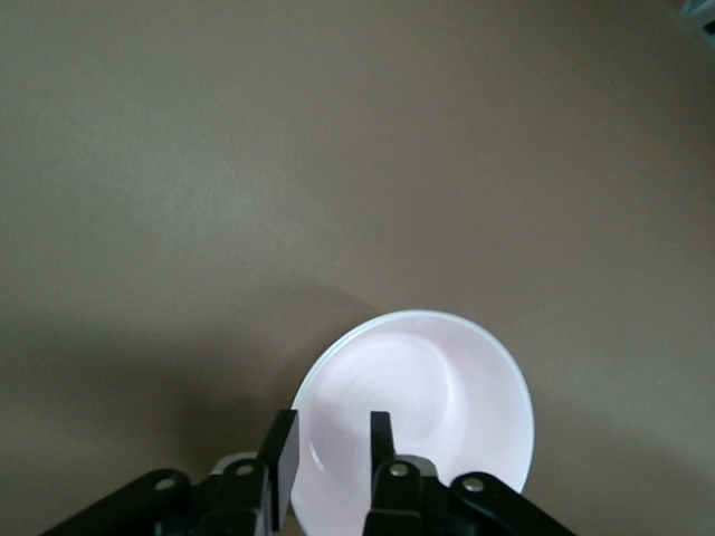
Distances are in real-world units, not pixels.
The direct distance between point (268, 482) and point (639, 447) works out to 287 millimeters.
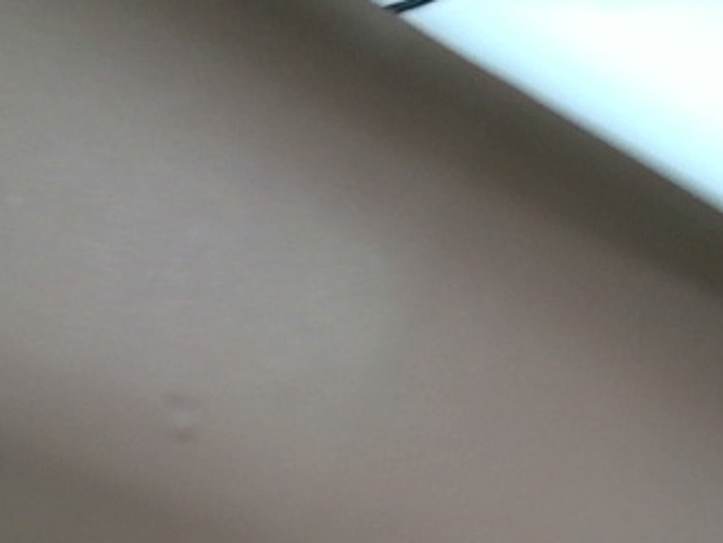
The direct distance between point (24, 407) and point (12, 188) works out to 128 millimeters.
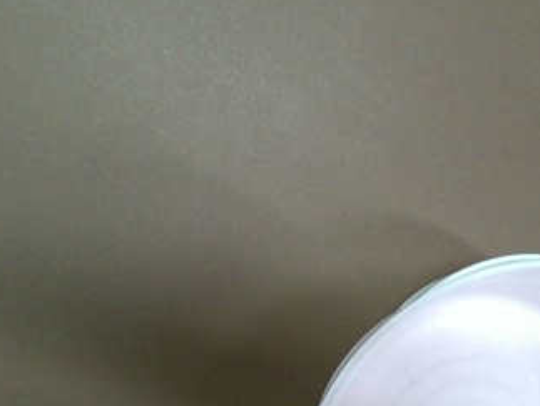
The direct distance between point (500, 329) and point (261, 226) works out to 105 millimeters.
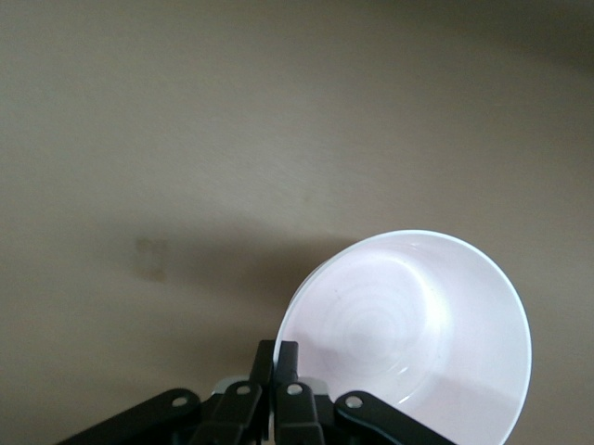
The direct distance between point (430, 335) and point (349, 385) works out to 50 millimeters.
